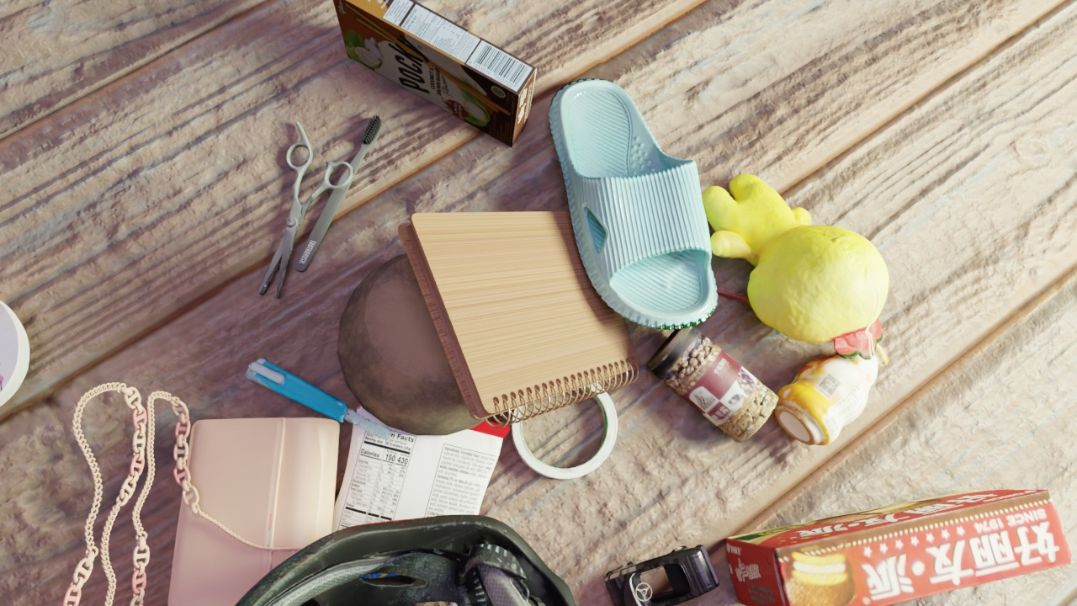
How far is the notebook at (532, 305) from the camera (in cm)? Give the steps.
Edge pixels: (472, 212), (550, 411)
True span parallel to the image plane ≈ 17.6 cm
Apparent span = √((550 - 472)² + (411 - 212)²) = 214 px
Focal length ≈ 770 px
Distance from the camera = focal length · true span / apparent span = 770 · 17.6 / 214 = 63.3 cm
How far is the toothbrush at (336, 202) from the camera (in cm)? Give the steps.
Edge pixels: (377, 115), (295, 268)
True span parallel to the image plane ≈ 16.2 cm
Apparent span = √((377 - 295)² + (268 - 115)²) = 174 px
Distance from the camera = focal length · true span / apparent span = 770 · 16.2 / 174 = 71.7 cm
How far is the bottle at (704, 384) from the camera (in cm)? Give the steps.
Edge pixels: (665, 341), (763, 425)
True span parallel to the image plane ≈ 11.5 cm
Apparent span = √((763 - 665)² + (425 - 341)²) = 129 px
Distance from the camera = focal length · true span / apparent span = 770 · 11.5 / 129 = 68.6 cm
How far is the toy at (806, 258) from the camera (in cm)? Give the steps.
Edge pixels: (703, 203), (884, 306)
True span parallel to the image plane ≈ 18.9 cm
Apparent span = √((884 - 703)² + (306 - 203)²) = 208 px
Distance from the camera = focal length · true span / apparent span = 770 · 18.9 / 208 = 70.0 cm
